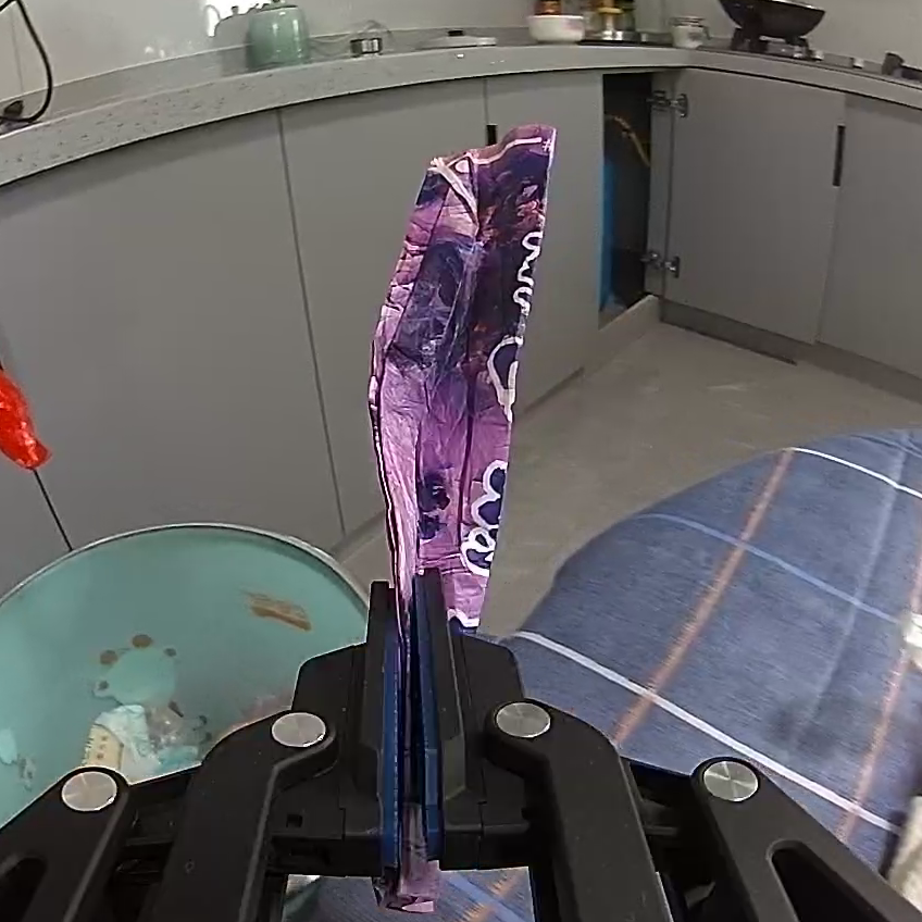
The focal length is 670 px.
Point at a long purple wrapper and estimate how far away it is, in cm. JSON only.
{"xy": [466, 345], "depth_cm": 15.8}
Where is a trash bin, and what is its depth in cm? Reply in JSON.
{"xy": [54, 648], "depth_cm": 32.4}
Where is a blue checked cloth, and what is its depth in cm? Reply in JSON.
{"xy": [891, 584], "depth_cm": 23.3}
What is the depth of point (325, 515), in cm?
103.1
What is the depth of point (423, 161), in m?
0.91
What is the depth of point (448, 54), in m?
0.84
